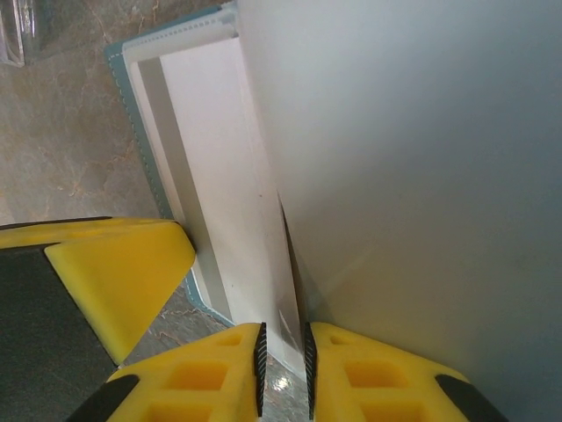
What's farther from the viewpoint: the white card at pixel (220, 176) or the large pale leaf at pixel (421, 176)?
white card

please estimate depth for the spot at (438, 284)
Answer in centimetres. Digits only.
6.2

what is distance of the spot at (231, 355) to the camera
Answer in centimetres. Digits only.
7.0

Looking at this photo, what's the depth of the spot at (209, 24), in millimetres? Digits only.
77

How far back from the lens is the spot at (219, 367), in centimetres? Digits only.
6.9

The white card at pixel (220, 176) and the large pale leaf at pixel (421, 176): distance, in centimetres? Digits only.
5.6

